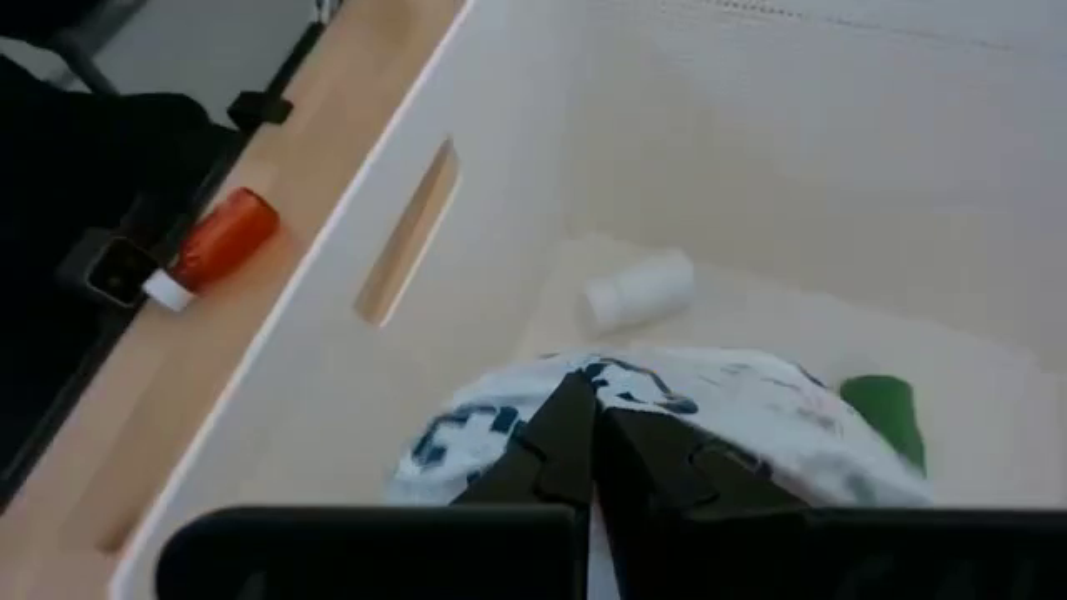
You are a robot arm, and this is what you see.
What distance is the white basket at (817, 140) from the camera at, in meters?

0.254 m

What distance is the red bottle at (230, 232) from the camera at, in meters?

0.413 m

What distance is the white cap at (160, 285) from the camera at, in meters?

0.389 m

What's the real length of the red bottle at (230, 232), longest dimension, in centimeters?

10.4 cm

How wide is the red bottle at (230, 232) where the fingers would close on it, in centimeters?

4.3 cm

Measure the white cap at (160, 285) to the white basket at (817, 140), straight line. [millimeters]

432 mm

